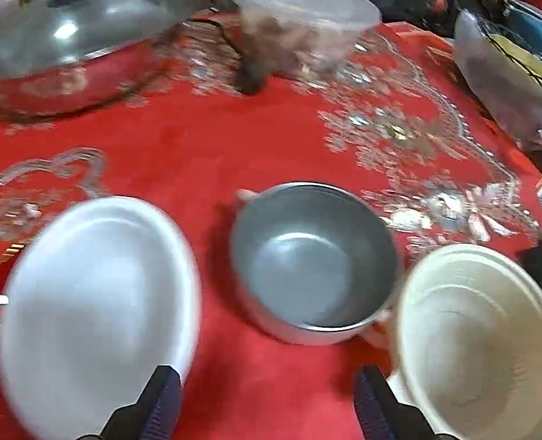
**Tell me the distance from the viewpoint to the point at (325,220). Use m. Answer in JSON.**
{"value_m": 0.252}

**How much further from the camera does the point at (33,7) appear to be than the point at (474,332), in m? Answer in JSON.**
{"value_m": 0.107}

**Of the two, the point at (235,157) and the point at (526,393), which one is farther back? Answer in JSON.**
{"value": "point at (235,157)"}

